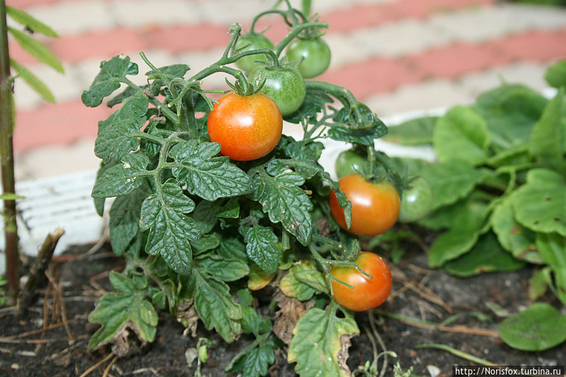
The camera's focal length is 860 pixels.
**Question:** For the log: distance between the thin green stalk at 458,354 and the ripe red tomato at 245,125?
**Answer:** 19.4 centimeters

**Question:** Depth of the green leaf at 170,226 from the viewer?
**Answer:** 34.0 centimeters

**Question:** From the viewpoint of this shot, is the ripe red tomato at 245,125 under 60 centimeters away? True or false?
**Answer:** true

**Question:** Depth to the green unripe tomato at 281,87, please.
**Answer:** 36.5 centimeters

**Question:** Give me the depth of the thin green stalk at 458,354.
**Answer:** 45.8 centimeters

